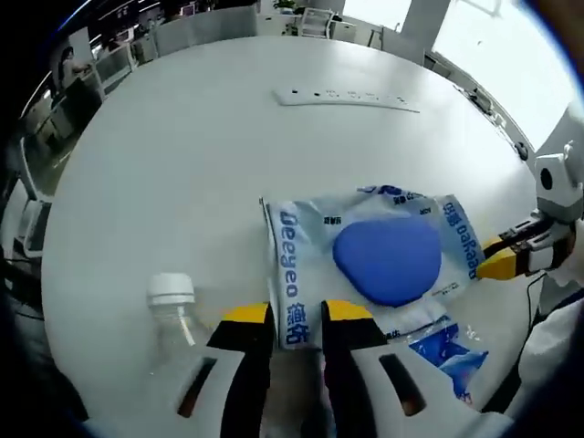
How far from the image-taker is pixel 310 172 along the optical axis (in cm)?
17.8

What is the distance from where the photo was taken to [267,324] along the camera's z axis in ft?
0.303

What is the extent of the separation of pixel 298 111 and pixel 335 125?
0.051 meters

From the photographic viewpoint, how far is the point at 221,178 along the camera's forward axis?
163mm

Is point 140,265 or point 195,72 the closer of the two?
point 140,265

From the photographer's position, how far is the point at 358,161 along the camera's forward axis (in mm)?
193

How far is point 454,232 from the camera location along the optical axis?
0.149 meters

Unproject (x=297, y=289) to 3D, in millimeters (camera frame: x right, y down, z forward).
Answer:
(0, 47, 120)

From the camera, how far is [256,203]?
0.513 ft

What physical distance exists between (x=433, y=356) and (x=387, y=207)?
5.51 inches

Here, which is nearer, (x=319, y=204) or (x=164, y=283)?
(x=164, y=283)

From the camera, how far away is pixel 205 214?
0.480 feet

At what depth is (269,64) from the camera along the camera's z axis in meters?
0.305

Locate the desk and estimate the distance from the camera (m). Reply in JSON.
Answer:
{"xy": [182, 146], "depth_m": 0.178}

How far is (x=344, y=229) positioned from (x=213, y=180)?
0.121m

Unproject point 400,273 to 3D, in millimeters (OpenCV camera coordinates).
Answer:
(79, 43, 129)

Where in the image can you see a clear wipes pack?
(365, 260)

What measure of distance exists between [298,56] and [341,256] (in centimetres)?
48.0

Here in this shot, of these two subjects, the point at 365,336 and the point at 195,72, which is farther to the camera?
the point at 195,72
